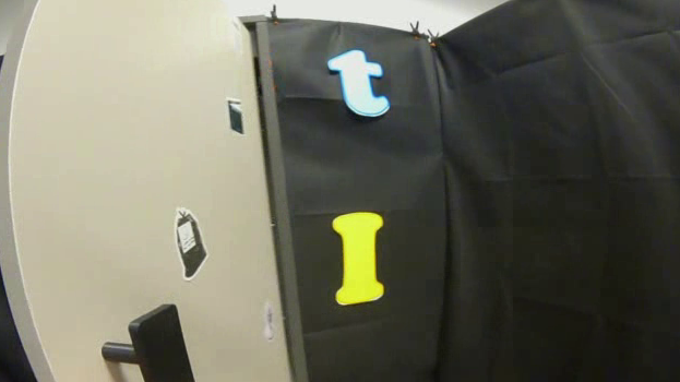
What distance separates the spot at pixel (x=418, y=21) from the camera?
About 47.2 in.
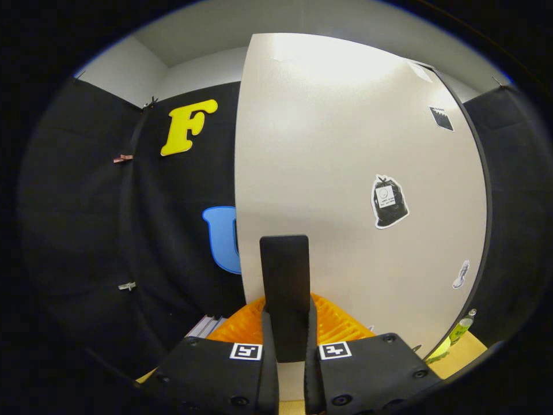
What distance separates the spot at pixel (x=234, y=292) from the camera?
About 26.6 in.
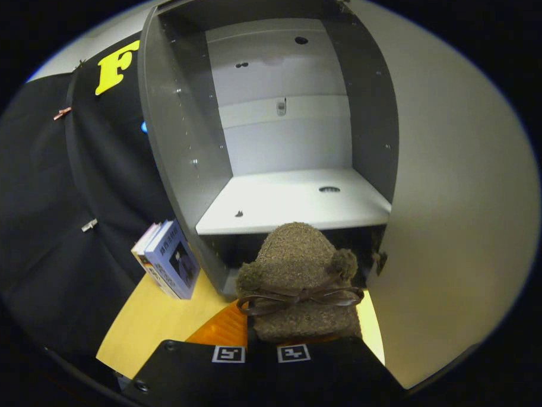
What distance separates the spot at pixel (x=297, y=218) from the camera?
About 11.8 in.
